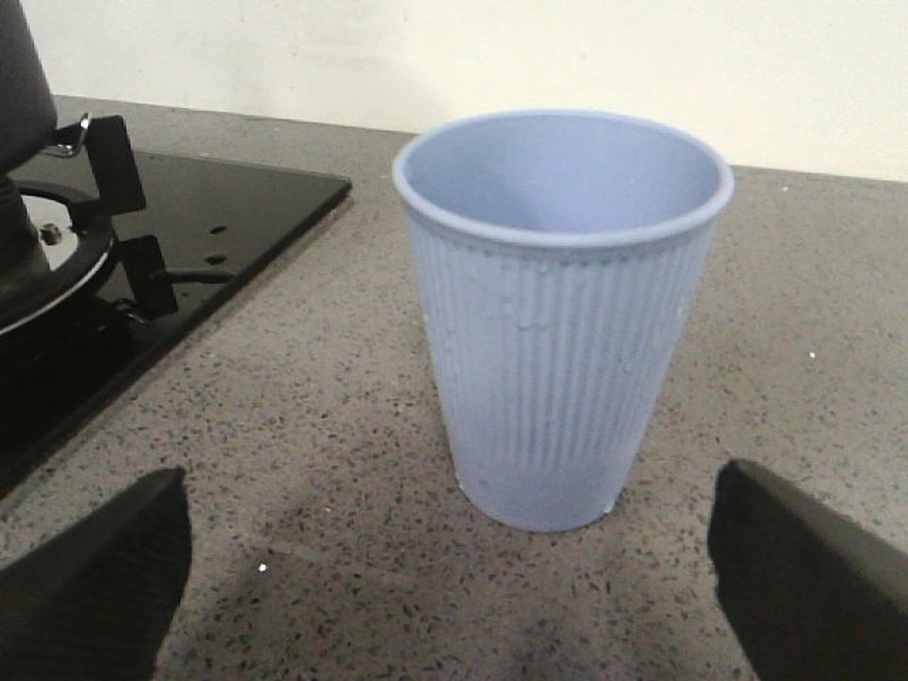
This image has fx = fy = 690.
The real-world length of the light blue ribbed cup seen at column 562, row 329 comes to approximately eleven centimetres.
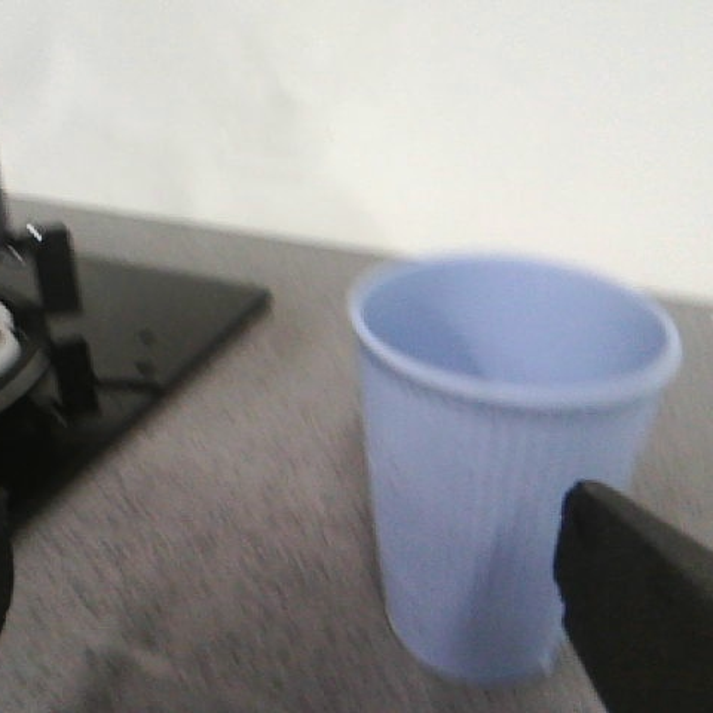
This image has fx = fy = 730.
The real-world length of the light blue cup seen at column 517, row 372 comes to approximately thirteen centimetres.
